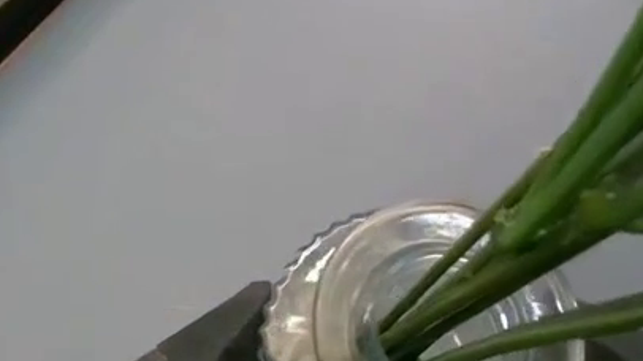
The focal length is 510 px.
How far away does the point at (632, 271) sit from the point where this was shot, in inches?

Looking through the camera, the point at (632, 271) is about 7.9 in away.

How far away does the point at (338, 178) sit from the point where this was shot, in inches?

Seen from the camera, the point at (338, 178) lies at a depth of 8.3 in.

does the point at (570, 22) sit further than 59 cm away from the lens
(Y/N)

N

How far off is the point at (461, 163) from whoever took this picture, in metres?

From the lens, the point at (461, 163) is about 0.217 m away.

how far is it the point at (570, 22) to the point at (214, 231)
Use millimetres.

The distance of the point at (570, 22) from the point at (214, 231) is about 201 mm.

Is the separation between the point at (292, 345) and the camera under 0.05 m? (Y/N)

N

